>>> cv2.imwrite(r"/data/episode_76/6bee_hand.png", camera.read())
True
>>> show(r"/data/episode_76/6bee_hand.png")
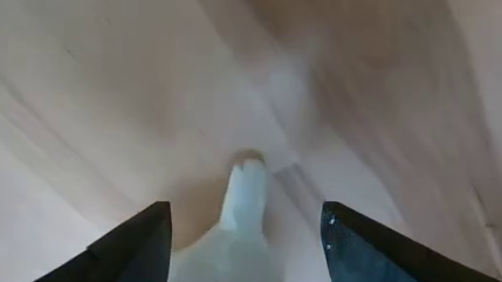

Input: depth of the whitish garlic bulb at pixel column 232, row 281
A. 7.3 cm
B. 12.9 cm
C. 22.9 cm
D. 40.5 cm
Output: B
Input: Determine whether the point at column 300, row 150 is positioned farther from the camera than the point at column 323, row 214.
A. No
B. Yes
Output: B
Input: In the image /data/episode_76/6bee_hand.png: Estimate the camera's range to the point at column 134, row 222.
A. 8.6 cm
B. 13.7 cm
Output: A
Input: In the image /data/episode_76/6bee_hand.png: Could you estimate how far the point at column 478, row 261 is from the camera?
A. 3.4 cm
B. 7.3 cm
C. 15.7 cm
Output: C
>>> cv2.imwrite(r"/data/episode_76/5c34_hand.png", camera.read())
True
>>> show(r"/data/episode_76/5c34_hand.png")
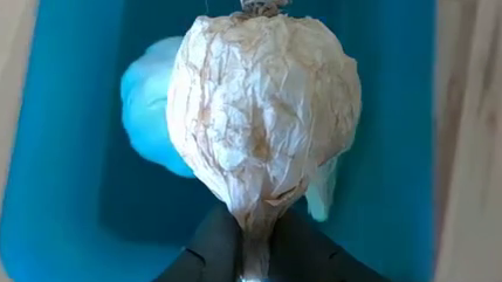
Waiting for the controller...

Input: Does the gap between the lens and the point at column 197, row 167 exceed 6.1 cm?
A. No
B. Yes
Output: B
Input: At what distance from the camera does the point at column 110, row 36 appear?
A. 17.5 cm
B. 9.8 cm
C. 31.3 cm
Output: A
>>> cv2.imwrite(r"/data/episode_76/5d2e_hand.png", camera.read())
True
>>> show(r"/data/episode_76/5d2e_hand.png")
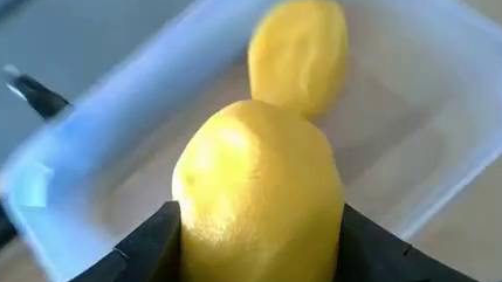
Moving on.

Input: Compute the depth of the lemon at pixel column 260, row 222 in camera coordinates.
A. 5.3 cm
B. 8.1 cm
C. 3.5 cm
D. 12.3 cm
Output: B
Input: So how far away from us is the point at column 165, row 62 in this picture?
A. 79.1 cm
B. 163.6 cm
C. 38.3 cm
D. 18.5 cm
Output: D
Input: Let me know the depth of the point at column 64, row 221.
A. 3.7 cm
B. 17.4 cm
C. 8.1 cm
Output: B
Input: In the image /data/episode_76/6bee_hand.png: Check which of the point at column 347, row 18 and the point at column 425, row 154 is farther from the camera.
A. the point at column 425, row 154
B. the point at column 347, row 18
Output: A
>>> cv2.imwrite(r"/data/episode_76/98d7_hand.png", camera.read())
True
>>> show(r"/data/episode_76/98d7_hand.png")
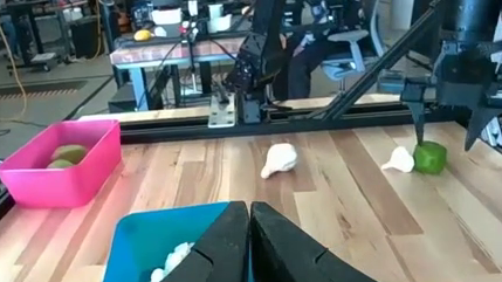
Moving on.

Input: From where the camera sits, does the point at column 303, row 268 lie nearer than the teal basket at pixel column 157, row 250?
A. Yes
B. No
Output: A
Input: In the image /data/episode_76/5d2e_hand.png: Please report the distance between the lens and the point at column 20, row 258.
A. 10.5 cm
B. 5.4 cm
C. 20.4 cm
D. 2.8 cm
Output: C
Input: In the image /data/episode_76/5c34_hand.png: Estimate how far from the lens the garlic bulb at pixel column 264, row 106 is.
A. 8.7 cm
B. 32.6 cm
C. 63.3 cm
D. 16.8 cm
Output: A
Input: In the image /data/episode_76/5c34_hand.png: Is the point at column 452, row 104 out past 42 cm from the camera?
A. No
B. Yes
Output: A
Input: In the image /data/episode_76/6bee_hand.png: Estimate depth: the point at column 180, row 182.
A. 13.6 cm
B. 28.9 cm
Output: A
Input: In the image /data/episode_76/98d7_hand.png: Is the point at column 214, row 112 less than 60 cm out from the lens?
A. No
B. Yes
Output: A
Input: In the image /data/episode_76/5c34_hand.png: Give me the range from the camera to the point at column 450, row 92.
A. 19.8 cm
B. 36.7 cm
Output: A
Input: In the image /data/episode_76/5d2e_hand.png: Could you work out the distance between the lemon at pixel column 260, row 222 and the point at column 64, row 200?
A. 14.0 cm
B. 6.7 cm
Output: A
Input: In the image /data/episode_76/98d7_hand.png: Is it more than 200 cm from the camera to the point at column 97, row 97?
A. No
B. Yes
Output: B
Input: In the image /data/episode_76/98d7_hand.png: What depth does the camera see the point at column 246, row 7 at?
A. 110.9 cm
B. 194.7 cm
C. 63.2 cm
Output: B
